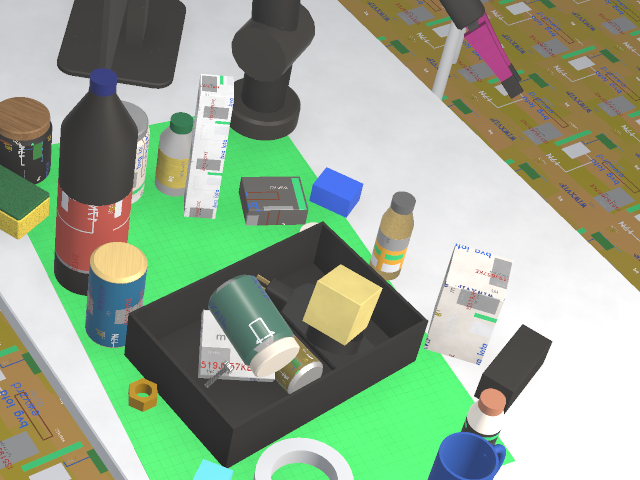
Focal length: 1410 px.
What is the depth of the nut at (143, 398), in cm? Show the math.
True size ≈ 3.9 cm
Edge pixels: (143, 378), (143, 411)
Apparent size = 411 − 378 = 33 px
Depth = focal length × true size ÷ apparent size = 1410 × 3.9 ÷ 33 = 166.6 cm
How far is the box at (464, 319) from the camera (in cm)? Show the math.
True size ≈ 14.0 cm
Edge pixels: (453, 357), (484, 252)
Apparent size = √((484 − 453)² + (357 − 252)²) = 109 px
Depth = focal length × true size ÷ apparent size = 1410 × 14.0 ÷ 109 = 181.1 cm
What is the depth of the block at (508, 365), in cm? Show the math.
True size ≈ 5.1 cm
Edge pixels: (496, 356), (529, 381)
Apparent size = √((529 − 496)² + (381 − 356)²) = 41 px
Depth = focal length × true size ÷ apparent size = 1410 × 5.1 ÷ 41 = 175.4 cm
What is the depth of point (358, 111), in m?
2.090
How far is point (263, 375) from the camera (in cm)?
162.2
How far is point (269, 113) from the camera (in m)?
1.997
